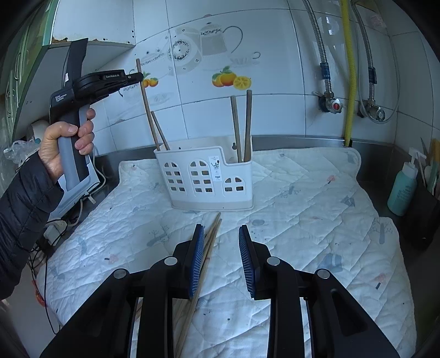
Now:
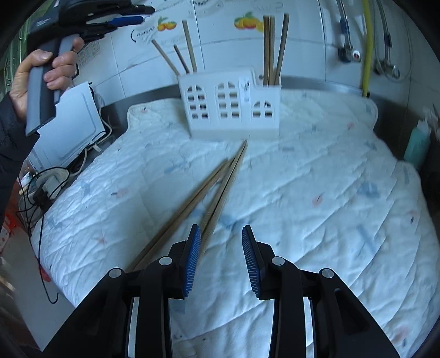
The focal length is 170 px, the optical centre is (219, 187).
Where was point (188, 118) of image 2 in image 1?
[168, 189]
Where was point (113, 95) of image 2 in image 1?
[105, 147]
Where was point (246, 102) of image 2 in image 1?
[217, 179]
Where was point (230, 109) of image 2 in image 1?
[203, 185]
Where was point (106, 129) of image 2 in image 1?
[100, 178]
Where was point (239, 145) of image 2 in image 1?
[212, 219]
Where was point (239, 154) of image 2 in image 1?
[211, 231]
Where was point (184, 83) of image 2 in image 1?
[161, 159]
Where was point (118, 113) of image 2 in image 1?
[111, 164]
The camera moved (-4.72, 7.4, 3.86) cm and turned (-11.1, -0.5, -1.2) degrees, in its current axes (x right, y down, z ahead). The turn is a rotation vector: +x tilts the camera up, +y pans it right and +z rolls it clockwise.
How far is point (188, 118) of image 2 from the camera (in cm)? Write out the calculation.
In image 1: (168, 189)
Lens distortion: too large to triangulate
Depth ≈ 32.7 cm
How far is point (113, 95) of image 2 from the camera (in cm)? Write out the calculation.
In image 1: (105, 147)
Lens distortion: too large to triangulate
Depth ≈ 50.2 cm
